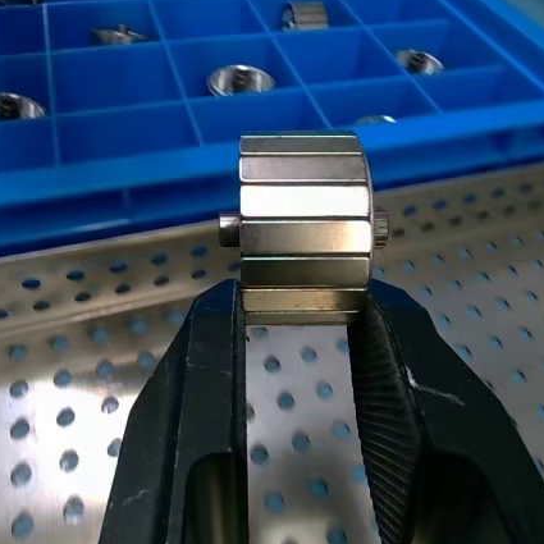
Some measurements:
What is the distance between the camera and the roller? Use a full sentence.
The distance between the camera and the roller comes out to 0.09 m.
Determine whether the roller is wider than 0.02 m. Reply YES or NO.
YES
